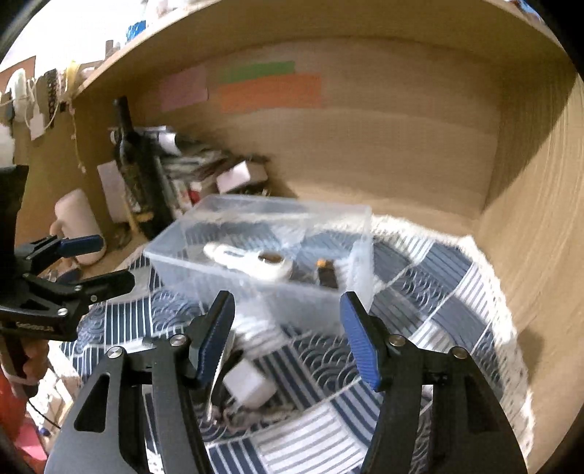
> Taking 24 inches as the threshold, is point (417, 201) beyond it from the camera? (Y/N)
N
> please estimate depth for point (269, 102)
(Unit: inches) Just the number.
13.8
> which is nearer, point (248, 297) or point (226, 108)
point (248, 297)
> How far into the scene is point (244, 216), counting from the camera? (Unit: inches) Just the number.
15.0
